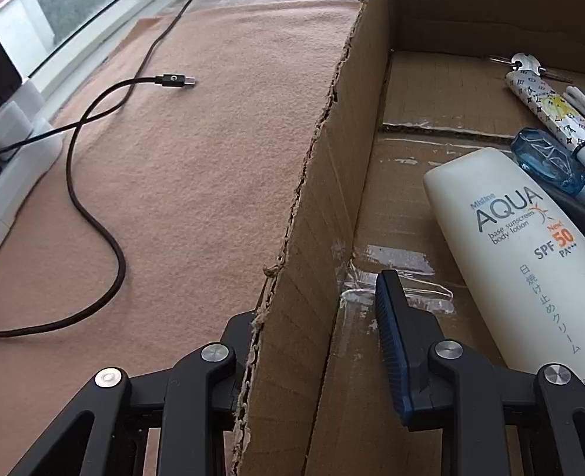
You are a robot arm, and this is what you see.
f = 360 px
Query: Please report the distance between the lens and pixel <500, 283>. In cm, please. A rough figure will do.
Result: Around 10 centimetres.
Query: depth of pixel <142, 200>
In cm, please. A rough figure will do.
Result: It's roughly 19 centimetres from the lens.
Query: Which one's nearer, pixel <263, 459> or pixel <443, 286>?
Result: Pixel <263, 459> is closer to the camera.
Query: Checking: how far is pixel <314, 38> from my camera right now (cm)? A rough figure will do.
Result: About 24 centimetres.
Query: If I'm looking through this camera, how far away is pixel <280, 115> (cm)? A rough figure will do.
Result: The depth is 20 centimetres.
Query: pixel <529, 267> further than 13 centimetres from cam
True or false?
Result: false
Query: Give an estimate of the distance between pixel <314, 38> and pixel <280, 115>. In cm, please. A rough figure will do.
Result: roughly 9 centimetres
